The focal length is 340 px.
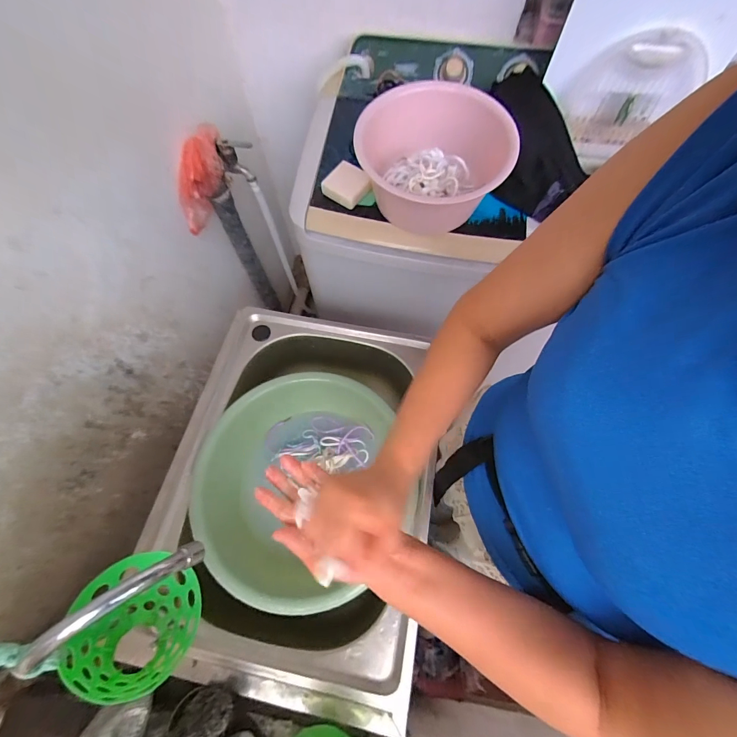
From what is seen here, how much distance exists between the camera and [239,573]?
0.528 m

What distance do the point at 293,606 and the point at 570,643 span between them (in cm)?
39.7

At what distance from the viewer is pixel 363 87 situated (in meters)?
0.740

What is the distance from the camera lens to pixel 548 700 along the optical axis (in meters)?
0.260

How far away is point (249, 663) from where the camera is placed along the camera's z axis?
1.603 feet

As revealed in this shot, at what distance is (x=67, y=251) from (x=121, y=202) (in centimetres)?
14.4

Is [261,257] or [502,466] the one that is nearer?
[502,466]

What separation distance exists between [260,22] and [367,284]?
709 mm

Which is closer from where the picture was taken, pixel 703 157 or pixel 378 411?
pixel 703 157

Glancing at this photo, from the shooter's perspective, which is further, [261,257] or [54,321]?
[261,257]

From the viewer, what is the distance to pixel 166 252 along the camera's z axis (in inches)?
28.12

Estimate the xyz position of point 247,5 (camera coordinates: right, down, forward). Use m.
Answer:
(-0.280, -0.838, 0.777)

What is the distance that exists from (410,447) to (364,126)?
1.867 feet

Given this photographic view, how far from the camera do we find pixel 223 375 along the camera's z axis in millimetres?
670

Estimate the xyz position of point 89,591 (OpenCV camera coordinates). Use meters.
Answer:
(-0.301, 0.241, 0.363)

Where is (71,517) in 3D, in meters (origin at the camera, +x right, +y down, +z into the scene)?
(-0.508, 0.255, 0.576)

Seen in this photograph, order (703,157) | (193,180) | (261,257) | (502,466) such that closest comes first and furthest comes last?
1. (703,157)
2. (502,466)
3. (193,180)
4. (261,257)

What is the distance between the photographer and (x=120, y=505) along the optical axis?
68.9 centimetres

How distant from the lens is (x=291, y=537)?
0.340 m

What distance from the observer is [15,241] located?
441 millimetres

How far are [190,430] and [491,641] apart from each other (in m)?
0.566

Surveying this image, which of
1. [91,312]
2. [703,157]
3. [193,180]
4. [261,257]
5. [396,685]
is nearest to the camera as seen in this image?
[703,157]

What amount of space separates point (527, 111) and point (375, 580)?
86.0cm
